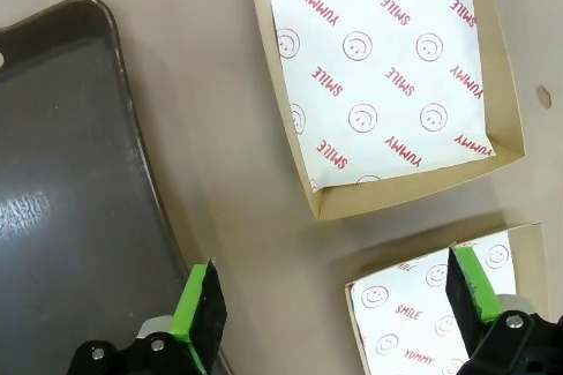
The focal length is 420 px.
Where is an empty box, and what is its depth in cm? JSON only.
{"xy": [380, 68], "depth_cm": 25.6}
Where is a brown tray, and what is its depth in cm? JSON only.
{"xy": [45, 231], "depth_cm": 23.6}
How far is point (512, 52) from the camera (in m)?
0.27
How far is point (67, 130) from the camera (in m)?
0.23
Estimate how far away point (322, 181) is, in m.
0.26
